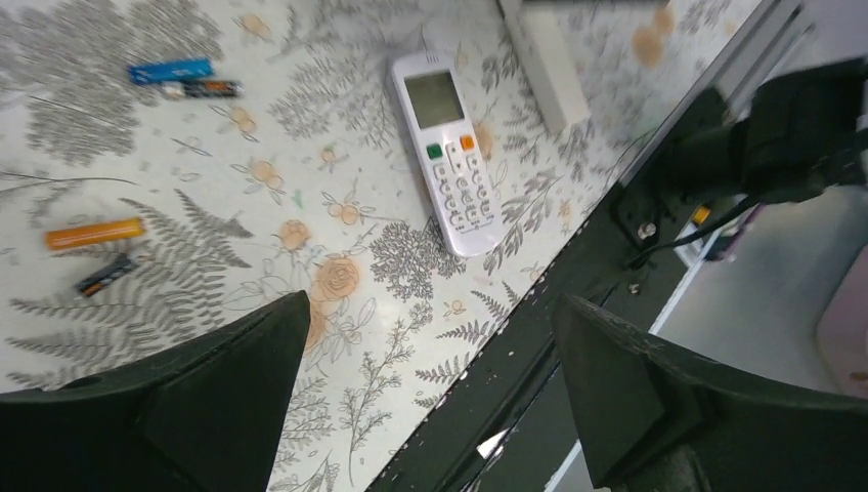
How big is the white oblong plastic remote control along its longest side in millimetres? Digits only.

145

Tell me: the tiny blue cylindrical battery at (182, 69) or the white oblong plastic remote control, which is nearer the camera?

tiny blue cylindrical battery

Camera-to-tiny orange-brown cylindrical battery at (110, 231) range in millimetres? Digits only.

236

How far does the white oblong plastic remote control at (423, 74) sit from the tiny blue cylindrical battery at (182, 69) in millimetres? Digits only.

147

